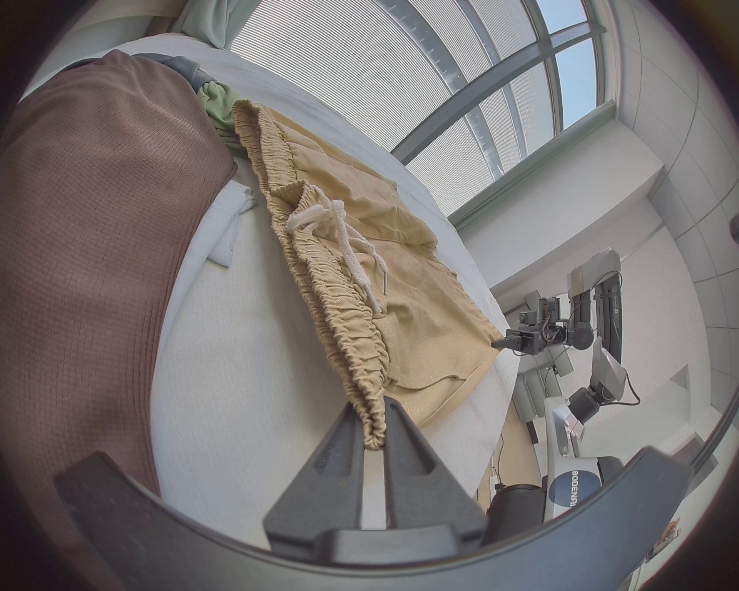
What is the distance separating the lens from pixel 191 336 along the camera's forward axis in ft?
0.27

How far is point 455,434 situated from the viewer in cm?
19.5

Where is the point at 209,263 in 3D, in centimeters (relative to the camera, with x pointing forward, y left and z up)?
(10.7, 10.4, 2.1)

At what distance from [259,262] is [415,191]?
3.121 ft

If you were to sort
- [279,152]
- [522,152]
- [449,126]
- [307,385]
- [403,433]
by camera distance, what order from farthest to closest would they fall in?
[522,152]
[449,126]
[279,152]
[307,385]
[403,433]

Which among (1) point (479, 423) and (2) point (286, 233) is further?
(1) point (479, 423)

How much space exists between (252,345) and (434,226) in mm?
757

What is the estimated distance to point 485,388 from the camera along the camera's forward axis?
1.063 feet

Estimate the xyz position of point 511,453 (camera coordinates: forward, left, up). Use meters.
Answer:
(1.348, -1.377, -1.521)

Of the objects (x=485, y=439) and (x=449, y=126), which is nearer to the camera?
(x=485, y=439)

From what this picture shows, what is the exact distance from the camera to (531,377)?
175.2 centimetres

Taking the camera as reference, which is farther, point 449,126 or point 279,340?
point 449,126

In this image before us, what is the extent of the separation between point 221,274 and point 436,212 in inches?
43.04

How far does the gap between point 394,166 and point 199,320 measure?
105.8 cm

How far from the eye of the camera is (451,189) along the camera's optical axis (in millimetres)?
1663

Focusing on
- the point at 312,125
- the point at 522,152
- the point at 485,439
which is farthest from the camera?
the point at 522,152

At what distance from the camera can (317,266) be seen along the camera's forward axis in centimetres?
10.6

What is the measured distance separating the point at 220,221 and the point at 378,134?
150.2 centimetres

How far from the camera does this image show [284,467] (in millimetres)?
81

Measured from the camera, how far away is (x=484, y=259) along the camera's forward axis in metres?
1.88

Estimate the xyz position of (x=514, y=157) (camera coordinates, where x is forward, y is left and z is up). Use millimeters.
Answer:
(1400, -1396, 1340)

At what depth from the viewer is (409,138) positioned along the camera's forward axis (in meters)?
1.22

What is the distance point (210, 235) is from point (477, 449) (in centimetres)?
37.1
